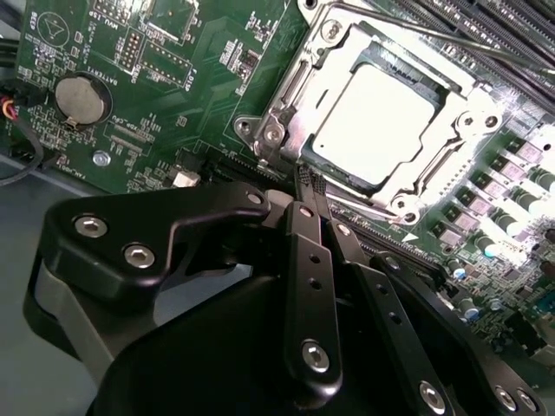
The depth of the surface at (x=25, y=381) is 23.2 centimetres.
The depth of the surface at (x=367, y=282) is 9.6 centimetres.
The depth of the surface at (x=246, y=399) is 6.0 centimetres.
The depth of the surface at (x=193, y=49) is 13.9 centimetres.
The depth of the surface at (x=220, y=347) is 6.7 centimetres.
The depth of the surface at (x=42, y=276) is 7.3 centimetres.
